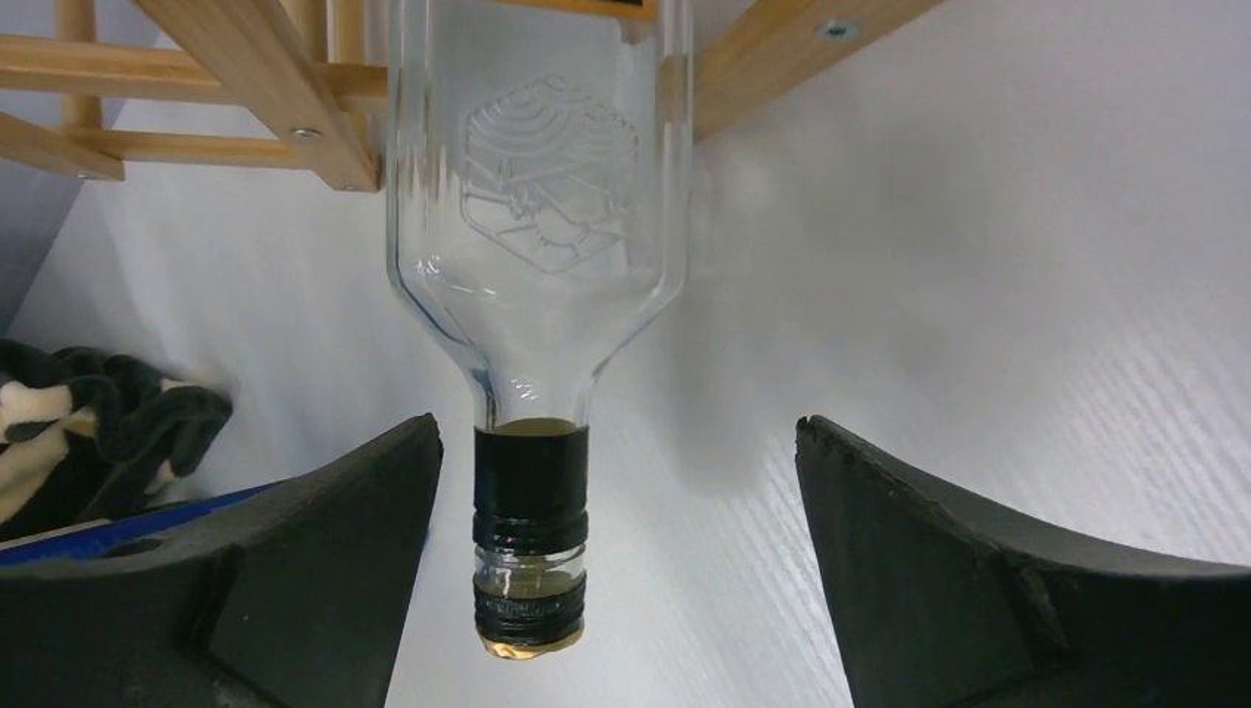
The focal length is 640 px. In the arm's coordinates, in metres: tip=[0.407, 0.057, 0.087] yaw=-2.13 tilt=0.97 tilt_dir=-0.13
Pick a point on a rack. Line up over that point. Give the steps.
Rack: pixel (254, 62)
Where the gripper would land: (734, 398)
Offset right in the image ≈ -0.054 m
Offset up in the image ≈ 0.078 m
Image right, in the arm's axes = (cos(yaw), sin(yaw)) = (cos(-2.13), sin(-2.13)) = (-0.531, -0.848)
Image up, in the arm's axes = (-sin(yaw), cos(yaw)) = (0.848, -0.531)
Move = offset right * image right + offset up * image up = -0.054 * (-0.531, -0.848) + 0.078 * (0.848, -0.531) = (0.095, 0.004) m
Target = tip + move = (0.407, 0.057) + (0.095, 0.004) = (0.502, 0.061) m
Distance to move = sqrt(0.095^2 + 0.004^2) = 0.095 m
Lined up before moving (within 0.02 m)? 0.095 >= 0.02, so no
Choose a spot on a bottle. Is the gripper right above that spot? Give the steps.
Bottle: pixel (540, 117)
Where the gripper would land: (734, 398)
Offset right in the image ≈ 0.000 m
Offset up in the image ≈ 0.065 m
Image right, in the arm's axes = (cos(yaw), sin(yaw)) = (cos(-2.13), sin(-2.13)) = (-0.531, -0.848)
Image up, in the arm's axes = (-sin(yaw), cos(yaw)) = (0.848, -0.531)
Move = offset right * image right + offset up * image up = 0.000 * (-0.531, -0.848) + 0.065 * (0.848, -0.531) = (0.055, -0.035) m
Target = tip + move = (0.407, 0.057) + (0.055, -0.035) = (0.462, 0.022) m
Distance to move = sqrt(0.055^2 + (-0.035)^2) = 0.065 m
Lined up (within 0.02 m)? 0.065 >= 0.02, so no
